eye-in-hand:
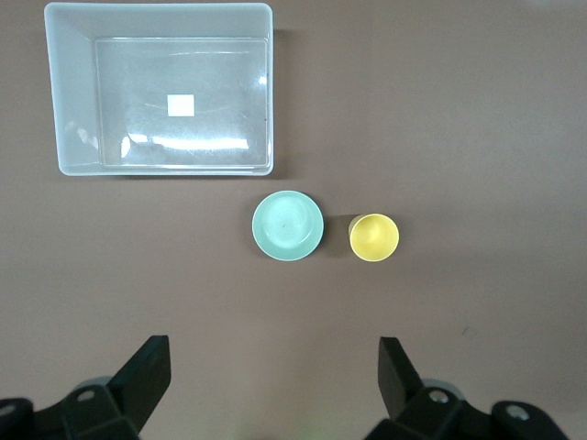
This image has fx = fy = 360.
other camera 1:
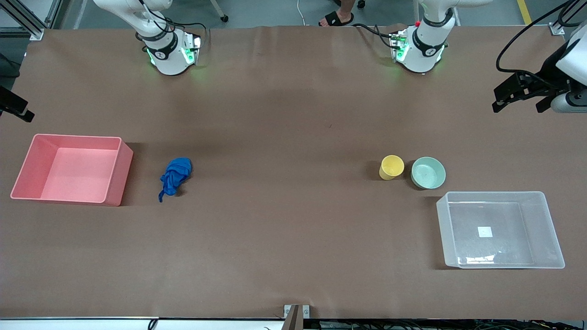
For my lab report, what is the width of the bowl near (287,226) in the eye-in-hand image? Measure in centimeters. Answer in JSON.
{"value_cm": 12.5}
